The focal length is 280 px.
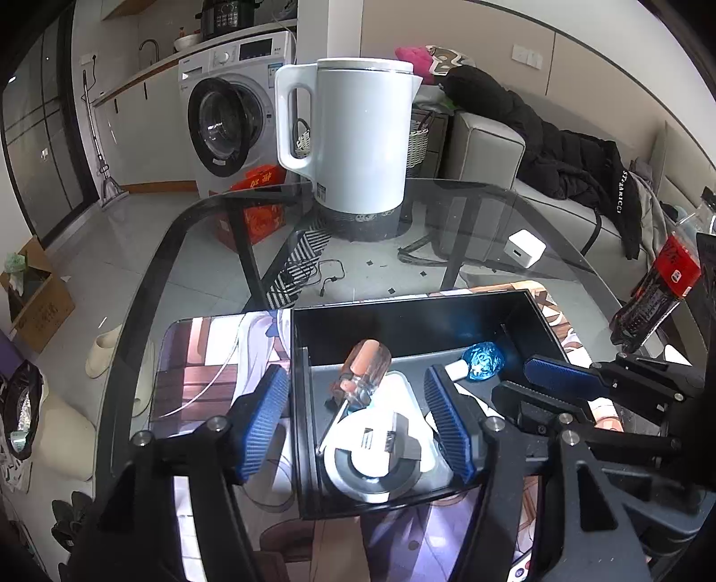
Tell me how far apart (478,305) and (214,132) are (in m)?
1.350

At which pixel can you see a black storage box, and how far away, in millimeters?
(403, 318), 181 millimeters

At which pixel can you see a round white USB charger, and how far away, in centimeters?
(374,457), 13.1 centimeters

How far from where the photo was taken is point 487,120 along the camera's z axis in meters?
0.744

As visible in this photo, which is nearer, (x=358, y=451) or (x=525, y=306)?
(x=358, y=451)

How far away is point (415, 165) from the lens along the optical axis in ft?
3.066

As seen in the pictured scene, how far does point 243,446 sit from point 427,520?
151mm

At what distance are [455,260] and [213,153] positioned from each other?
3.986 feet

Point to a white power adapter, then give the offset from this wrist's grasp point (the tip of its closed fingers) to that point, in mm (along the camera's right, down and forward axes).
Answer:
(524, 249), offset (228, -100, 188)

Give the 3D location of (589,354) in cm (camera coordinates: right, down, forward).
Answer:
(27.0, 6.6, 22.8)

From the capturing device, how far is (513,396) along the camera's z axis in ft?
0.393

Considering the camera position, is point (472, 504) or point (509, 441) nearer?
point (509, 441)

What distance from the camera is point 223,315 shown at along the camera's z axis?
0.815 feet

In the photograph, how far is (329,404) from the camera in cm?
19.4

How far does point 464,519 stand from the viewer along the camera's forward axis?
0.135m

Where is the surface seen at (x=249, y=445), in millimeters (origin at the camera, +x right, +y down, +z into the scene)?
(-32, 45, 71)

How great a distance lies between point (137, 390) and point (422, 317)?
260mm

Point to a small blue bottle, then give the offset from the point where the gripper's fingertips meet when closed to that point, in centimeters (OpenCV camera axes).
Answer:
(481, 361), offset (10.5, 1.8, 7.9)

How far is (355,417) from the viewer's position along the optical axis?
150mm

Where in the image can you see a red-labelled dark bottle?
[658, 287]

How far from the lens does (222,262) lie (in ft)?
1.032

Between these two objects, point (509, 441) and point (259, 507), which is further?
point (259, 507)

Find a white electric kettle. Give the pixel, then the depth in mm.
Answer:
[358,143], 318 mm
